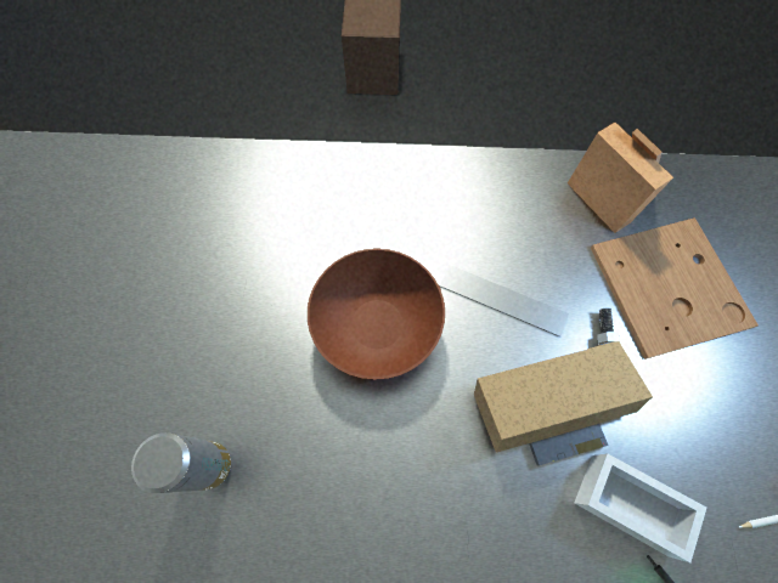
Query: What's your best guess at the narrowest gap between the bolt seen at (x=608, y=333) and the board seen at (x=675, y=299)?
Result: 1.9 centimeters
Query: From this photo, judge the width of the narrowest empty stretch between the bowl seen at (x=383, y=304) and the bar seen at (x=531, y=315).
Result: 3.8 centimeters
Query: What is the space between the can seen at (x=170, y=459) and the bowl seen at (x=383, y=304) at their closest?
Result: 15.3 centimeters
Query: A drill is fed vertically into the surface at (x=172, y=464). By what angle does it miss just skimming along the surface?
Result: 90°
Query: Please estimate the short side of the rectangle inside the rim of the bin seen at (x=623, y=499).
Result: 4.3 centimeters
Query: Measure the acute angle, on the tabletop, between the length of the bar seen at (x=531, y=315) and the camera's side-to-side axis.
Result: 25°
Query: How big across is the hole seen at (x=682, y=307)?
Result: 2.7 centimeters
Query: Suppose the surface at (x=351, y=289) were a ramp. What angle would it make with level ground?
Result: 42°
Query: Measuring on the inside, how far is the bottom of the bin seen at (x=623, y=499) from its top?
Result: 3.4 centimeters
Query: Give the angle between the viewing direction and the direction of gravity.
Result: 21°
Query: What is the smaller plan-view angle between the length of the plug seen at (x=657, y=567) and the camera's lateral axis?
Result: 53°
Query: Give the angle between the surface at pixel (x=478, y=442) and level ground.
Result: 0°
